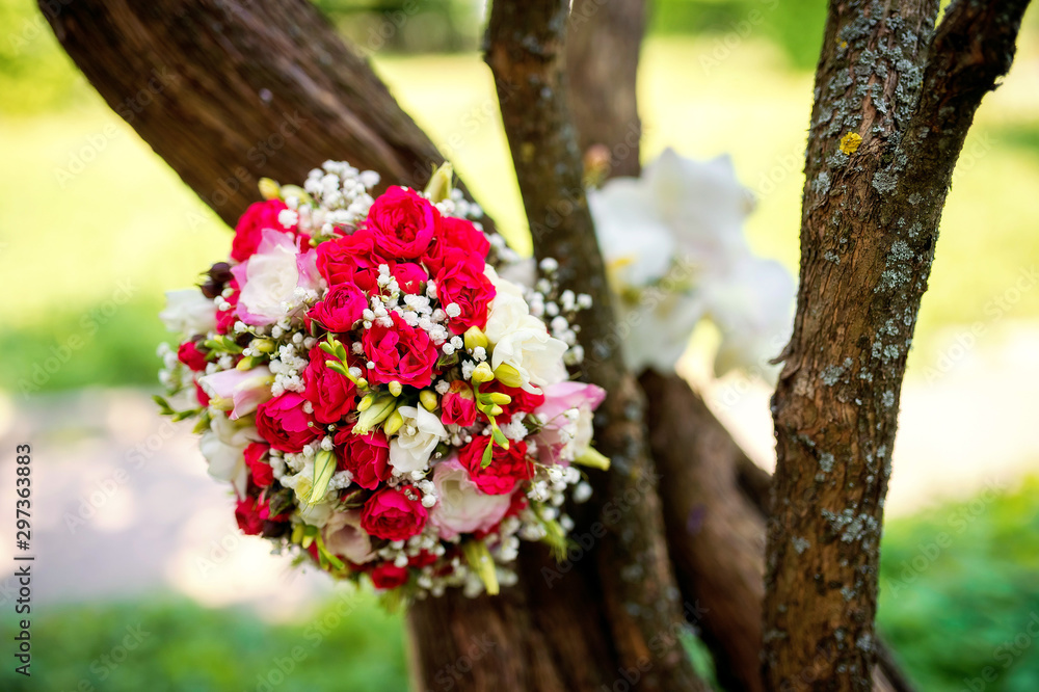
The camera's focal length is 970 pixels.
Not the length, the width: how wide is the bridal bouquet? About 9.5 inches, judging by the image.
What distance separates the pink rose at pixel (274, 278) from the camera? I'd estimate 20.8 inches.
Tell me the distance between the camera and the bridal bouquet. The bridal bouquet sits about 20.3 inches away.
